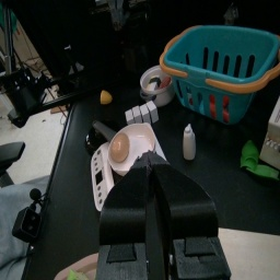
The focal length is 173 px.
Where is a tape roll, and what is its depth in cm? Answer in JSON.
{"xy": [157, 80], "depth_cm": 53.9}
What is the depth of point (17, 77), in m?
0.639
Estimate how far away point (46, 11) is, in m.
0.671
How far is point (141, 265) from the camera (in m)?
0.067
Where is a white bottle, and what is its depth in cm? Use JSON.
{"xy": [189, 142], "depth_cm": 37.9}
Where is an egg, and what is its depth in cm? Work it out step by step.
Location: (120, 144)
Edge pixels: (109, 147), (129, 147)
Apparent size = 129 - 109 = 20 px
Real size ≈ 4.6 cm
Depth = focal length × real size / apparent size = 173 × 4.6 / 20 = 39.8 cm
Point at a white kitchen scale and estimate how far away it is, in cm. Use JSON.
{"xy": [107, 179], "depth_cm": 38.9}
